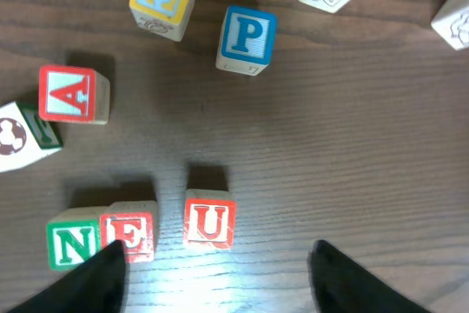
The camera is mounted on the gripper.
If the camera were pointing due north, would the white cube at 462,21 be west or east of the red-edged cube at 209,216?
East

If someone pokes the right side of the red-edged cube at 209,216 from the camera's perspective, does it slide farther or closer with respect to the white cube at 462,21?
Farther

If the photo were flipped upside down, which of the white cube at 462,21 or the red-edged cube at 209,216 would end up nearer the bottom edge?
The white cube

